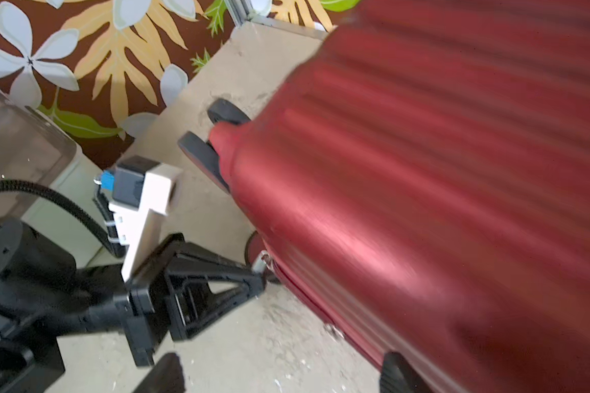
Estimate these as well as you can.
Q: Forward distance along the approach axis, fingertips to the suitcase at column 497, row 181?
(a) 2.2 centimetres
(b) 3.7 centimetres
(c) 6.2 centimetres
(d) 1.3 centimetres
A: (c)
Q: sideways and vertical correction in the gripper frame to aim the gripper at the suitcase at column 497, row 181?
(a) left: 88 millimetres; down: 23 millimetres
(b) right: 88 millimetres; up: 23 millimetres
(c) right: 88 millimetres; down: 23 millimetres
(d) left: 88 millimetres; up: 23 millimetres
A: (b)
